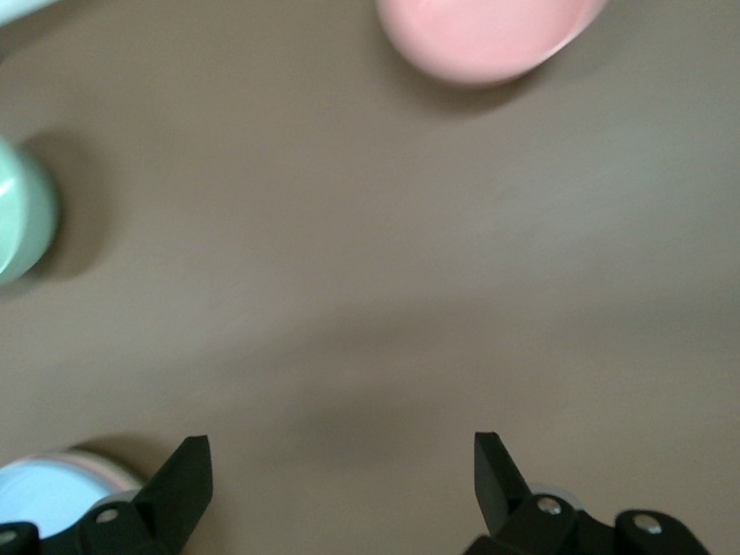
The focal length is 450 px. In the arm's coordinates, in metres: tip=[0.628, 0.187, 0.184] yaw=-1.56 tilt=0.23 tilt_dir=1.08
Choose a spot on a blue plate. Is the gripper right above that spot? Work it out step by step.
Blue plate: pixel (46, 490)
Going straight down, the gripper lands at: (404, 355)
Offset right in the picture ≈ -0.285 m
Offset up in the picture ≈ -0.109 m
Picture right, in the arm's axes = (cos(yaw), sin(yaw)) = (cos(-1.56), sin(-1.56)) = (0.011, -1.000)
Picture up, in the arm's axes = (-sin(yaw), cos(yaw)) = (1.000, 0.011)
Move = offset right · picture right + offset up · picture up = -0.285 · (0.011, -1.000) + (-0.109) · (1.000, 0.011) = (-0.112, 0.284) m
Goal = tip + move = (0.628, 0.187) + (-0.112, 0.284) = (0.516, 0.471) m
Distance to move = √((-0.112)² + 0.284²) = 0.305 m
Lined up (within 0.02 m)? 0.305 ≥ 0.02, so no
